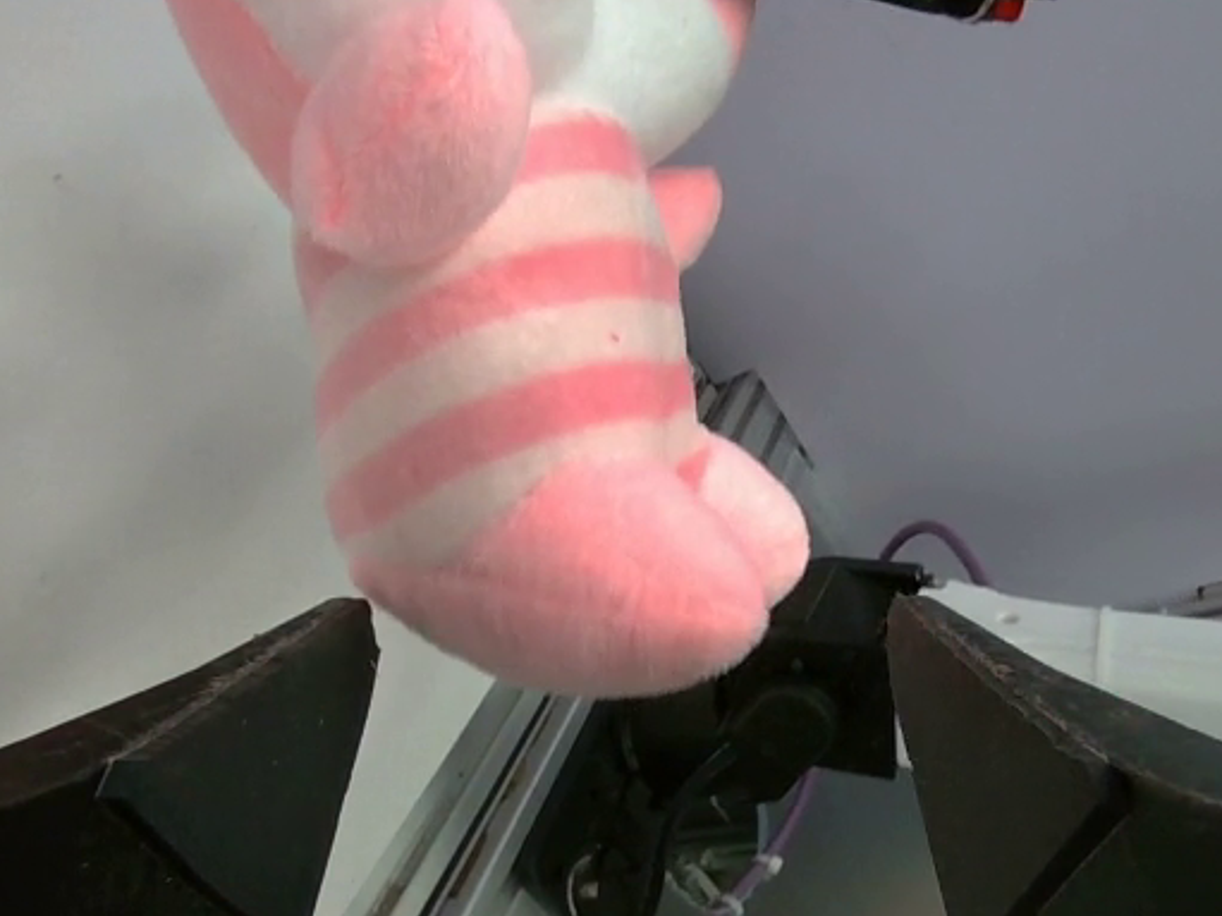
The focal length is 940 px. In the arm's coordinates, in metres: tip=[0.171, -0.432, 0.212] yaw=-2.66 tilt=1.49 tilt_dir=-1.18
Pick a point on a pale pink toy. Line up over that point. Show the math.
Pale pink toy: pixel (460, 99)
Spot straight below the gripper: (630, 615)
Offset right in the image ≈ -0.063 m
Offset up in the image ≈ 0.040 m
Image right, in the arm's axes = (cos(yaw), sin(yaw)) = (cos(-2.66), sin(-2.66)) = (-0.886, -0.463)
Image up, in the arm's axes = (-sin(yaw), cos(yaw)) = (0.463, -0.886)
Move = offset right × image right + offset up × image up = -0.063 × (-0.886, -0.463) + 0.040 × (0.463, -0.886) = (0.074, -0.006) m
Target = tip + move = (0.171, -0.432) + (0.074, -0.006) = (0.245, -0.438) m
Distance to move = √(0.074² + (-0.006)²) = 0.074 m
Already lined up (within 0.02 m)? 0.074 ≥ 0.02, so no
